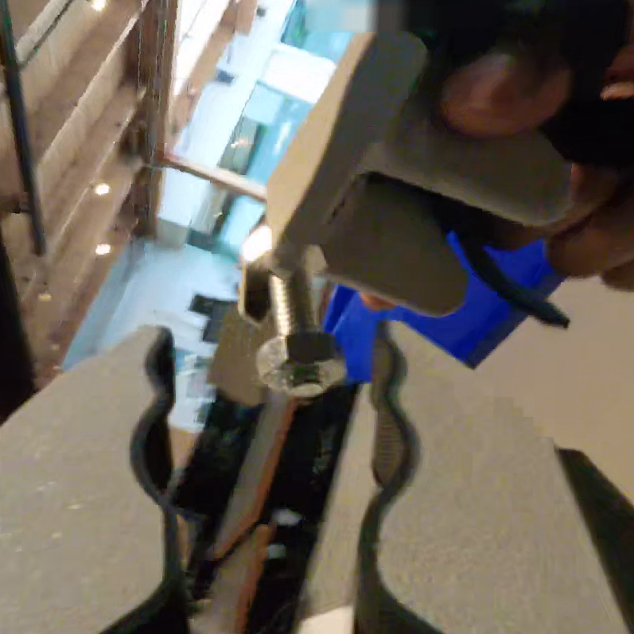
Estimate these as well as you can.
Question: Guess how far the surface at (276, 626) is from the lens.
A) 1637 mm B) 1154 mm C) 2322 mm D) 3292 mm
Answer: A

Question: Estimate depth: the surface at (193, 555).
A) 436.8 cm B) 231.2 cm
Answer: B

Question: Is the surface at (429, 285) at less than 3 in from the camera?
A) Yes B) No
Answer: B

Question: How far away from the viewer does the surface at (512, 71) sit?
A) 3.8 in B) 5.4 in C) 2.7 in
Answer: B

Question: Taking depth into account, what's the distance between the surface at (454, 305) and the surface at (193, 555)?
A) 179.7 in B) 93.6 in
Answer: B

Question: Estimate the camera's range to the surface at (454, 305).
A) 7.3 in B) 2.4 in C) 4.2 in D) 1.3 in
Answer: A

